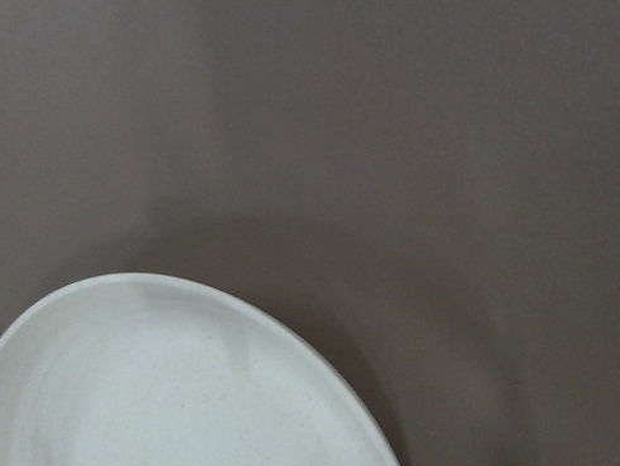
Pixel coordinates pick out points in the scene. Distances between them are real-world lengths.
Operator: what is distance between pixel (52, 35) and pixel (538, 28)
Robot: 19.1 cm
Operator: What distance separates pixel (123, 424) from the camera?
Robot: 25.4 cm
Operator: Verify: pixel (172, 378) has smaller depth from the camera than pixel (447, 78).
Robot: no
